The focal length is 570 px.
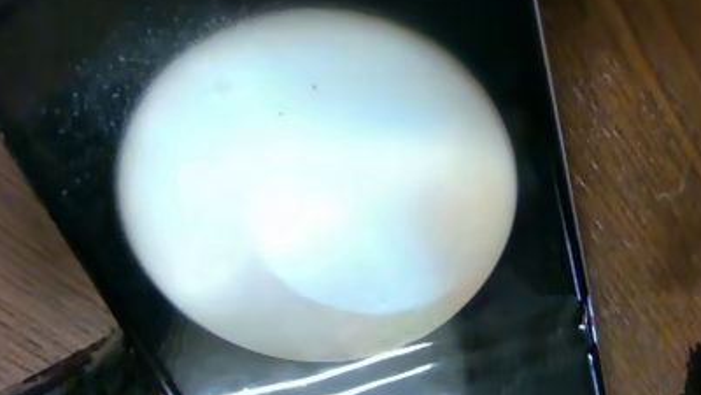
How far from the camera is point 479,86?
7.8cm

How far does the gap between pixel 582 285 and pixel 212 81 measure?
0.068 metres

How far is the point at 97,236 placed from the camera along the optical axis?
3.58 inches

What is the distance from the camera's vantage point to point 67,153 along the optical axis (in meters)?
0.086

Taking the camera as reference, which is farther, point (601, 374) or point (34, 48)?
point (601, 374)

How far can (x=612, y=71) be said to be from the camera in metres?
0.082

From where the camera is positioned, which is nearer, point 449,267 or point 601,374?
point 449,267

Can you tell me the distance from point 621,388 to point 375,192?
0.069 meters

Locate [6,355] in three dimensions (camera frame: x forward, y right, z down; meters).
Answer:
(0.103, -0.056, 0.026)

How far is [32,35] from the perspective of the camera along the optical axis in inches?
3.13

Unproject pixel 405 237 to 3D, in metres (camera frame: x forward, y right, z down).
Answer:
(0.083, 0.008, 0.006)

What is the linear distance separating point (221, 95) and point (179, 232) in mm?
21

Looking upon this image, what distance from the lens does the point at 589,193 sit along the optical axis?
3.56 inches

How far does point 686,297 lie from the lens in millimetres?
99

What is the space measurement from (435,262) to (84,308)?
58 millimetres

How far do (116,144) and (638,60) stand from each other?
78mm

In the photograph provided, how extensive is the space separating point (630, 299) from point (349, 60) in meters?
0.068

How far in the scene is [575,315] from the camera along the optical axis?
96 mm

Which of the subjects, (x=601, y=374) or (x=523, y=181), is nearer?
(x=523, y=181)

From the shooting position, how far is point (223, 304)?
3.51 inches

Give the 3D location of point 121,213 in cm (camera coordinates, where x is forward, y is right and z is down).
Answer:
(8.8, -3.3, 0.2)
